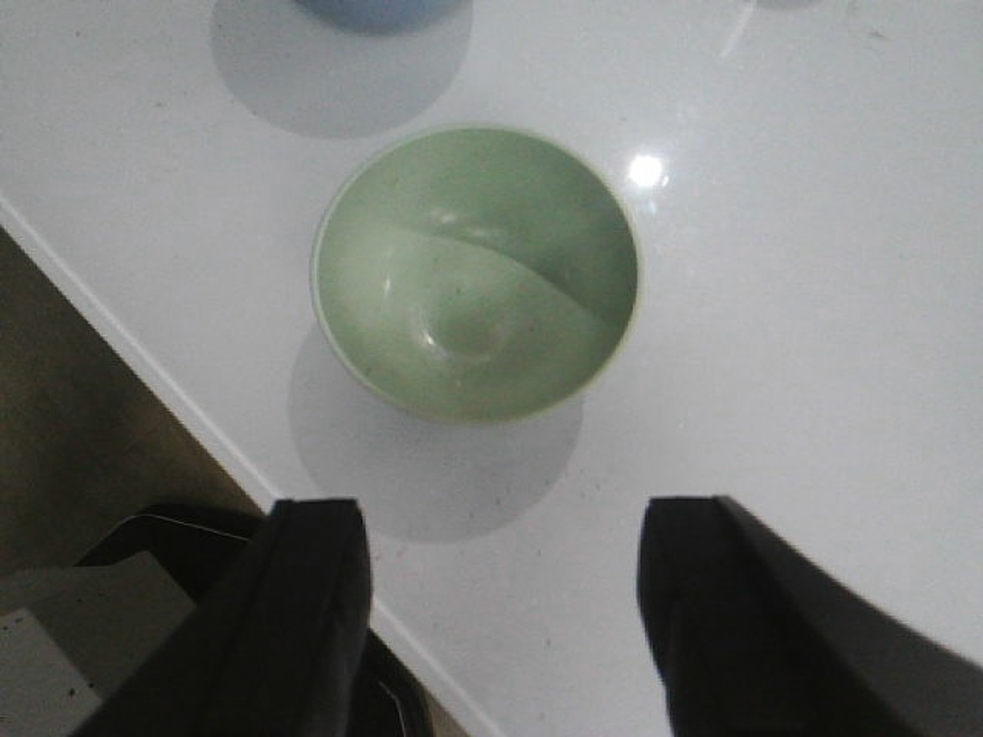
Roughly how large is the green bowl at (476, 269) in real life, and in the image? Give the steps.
Actual span: about 12.9 cm
Edge pixels: (312, 274), (636, 274)
Span in the image = 636 - 312 = 324 px
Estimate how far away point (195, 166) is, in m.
0.384
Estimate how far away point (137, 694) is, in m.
0.074
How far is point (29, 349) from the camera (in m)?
1.172
